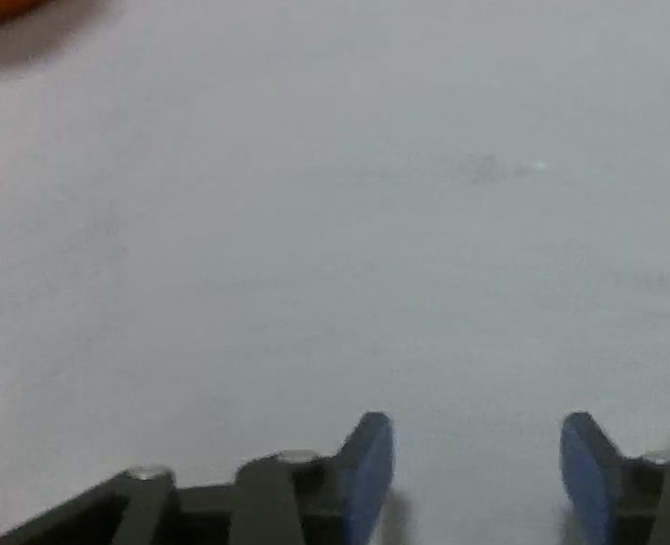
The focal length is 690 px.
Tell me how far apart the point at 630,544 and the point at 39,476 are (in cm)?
13.7

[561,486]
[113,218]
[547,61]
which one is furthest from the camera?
[547,61]

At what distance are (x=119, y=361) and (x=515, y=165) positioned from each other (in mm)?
168

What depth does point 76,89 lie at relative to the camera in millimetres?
289

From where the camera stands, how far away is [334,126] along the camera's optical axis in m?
0.277

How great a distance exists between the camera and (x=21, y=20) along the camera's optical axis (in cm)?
34.6

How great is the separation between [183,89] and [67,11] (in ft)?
0.409

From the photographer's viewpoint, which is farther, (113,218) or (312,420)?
(113,218)

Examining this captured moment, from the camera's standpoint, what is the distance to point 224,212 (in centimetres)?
23.2

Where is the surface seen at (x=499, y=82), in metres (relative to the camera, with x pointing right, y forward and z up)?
(0.078, 0.320, 0.092)

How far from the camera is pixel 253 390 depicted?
0.576 feet

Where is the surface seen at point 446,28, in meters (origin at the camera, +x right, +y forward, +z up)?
(0.057, 0.359, 0.133)

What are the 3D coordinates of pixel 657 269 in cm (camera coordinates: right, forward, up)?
(11.0, 21.9, 0.1)

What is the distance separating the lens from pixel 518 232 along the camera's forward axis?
0.763 ft

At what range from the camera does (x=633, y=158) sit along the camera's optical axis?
0.277 metres

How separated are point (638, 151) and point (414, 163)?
4.18 inches

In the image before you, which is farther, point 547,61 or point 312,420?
point 547,61

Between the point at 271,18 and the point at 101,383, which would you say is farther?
the point at 271,18

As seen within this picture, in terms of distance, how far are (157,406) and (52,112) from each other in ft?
0.539

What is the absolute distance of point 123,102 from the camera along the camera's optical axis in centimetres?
28.3

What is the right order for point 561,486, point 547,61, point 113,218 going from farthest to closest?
point 547,61 → point 113,218 → point 561,486

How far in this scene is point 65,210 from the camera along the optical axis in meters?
0.230
